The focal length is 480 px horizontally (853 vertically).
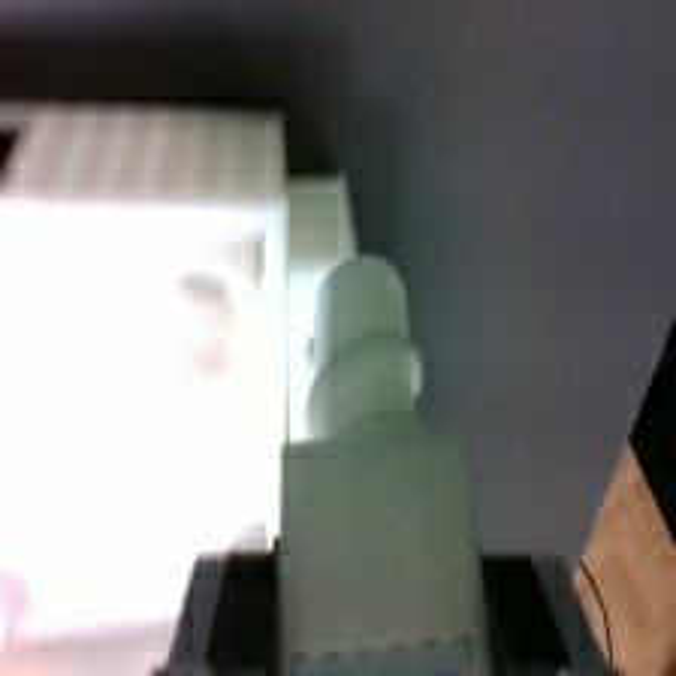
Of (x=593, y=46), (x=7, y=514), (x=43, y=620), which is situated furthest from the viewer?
(x=43, y=620)

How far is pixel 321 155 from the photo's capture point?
0.159 meters

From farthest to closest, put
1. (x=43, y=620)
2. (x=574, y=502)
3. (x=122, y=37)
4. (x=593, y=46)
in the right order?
(x=574, y=502), (x=43, y=620), (x=593, y=46), (x=122, y=37)

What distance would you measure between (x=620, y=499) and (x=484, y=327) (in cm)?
162.4

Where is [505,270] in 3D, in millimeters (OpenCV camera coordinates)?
(65, -14, 190)

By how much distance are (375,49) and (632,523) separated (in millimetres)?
1796

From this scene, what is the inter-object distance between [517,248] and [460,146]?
39 mm

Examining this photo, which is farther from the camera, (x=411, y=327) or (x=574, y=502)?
(x=574, y=502)

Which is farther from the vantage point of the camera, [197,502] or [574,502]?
[574,502]

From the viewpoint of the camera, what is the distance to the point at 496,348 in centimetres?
20.5

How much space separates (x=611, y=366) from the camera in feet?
0.725

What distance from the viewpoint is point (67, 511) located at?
196 millimetres

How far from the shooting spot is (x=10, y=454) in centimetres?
17.9

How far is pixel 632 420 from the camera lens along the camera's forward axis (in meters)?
0.238

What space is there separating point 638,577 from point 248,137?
2.004 metres

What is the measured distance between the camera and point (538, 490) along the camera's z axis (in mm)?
247

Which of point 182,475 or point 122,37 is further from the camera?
point 182,475

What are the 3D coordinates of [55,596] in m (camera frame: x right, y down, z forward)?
(-0.128, 0.066, 0.214)

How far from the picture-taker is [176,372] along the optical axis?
0.179 metres

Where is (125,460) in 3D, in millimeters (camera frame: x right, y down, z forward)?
(-87, 29, 191)

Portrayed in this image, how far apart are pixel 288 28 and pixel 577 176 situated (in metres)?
0.112

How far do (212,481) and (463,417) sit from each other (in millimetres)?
112

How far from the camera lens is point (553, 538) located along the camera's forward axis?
26.6 centimetres
